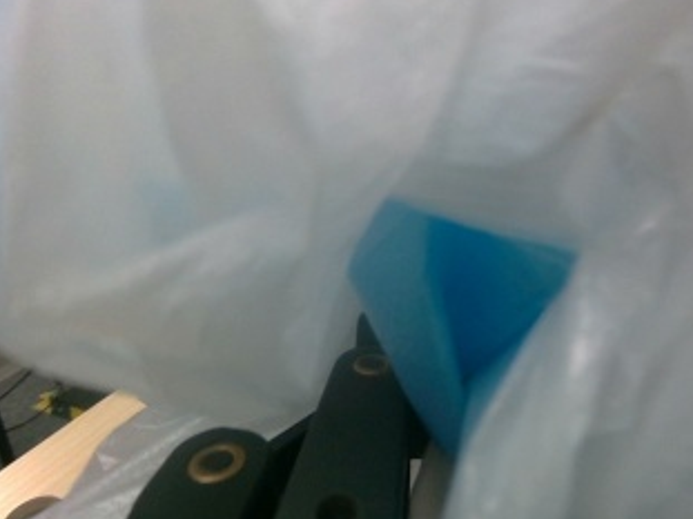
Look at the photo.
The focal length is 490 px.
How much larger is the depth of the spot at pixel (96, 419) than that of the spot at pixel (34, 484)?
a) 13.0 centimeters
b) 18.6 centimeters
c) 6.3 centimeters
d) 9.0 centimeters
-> d) 9.0 centimeters
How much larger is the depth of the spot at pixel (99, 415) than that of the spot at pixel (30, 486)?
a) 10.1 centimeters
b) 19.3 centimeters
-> a) 10.1 centimeters
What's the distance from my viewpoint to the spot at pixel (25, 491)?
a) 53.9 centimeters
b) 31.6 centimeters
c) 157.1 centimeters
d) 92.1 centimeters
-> a) 53.9 centimeters
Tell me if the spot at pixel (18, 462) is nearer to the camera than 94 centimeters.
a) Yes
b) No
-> a) Yes
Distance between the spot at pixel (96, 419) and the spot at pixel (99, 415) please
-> 0.9 centimeters.
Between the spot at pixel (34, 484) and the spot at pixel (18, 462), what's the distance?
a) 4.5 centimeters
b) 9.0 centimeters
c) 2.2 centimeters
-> a) 4.5 centimeters
